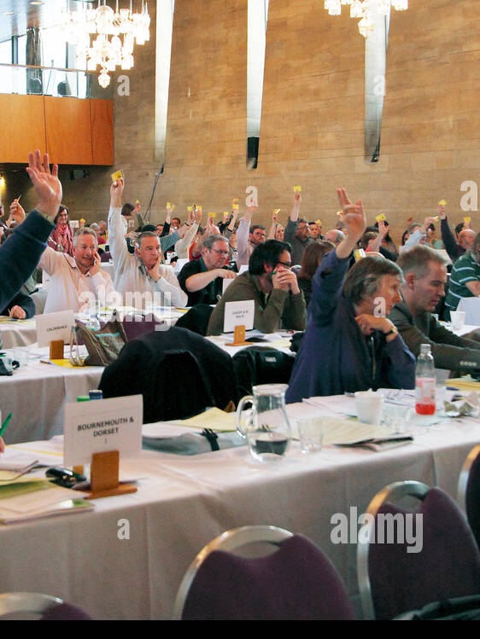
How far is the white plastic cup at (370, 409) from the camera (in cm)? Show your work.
Edges: (369, 390), (369, 424)
Physical span ≈ 11.3 cm
Span in the image = 424 - 390 = 34 px
Focal length ≈ 900 px
Depth = focal length × physical span / span in the image = 900 × 11.3 / 34 = 299.1 cm
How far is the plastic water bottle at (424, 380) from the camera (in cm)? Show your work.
Edges: (426, 343), (426, 415)
Physical span ≈ 25.4 cm
Span in the image = 415 - 343 = 72 px
Depth = focal length × physical span / span in the image = 900 × 25.4 / 72 = 317.5 cm
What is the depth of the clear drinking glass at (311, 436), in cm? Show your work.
Edges: (310, 418), (310, 453)
Physical span ≈ 10.4 cm
Span in the image = 453 - 418 = 35 px
Depth = focal length × physical span / span in the image = 900 × 10.4 / 35 = 267.4 cm
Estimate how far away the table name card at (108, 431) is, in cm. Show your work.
Edges: (63, 431), (141, 431)
Physical span ≈ 20.0 cm
Span in the image = 141 - 63 = 78 px
Depth = focal length × physical span / span in the image = 900 × 20.0 / 78 = 230.8 cm
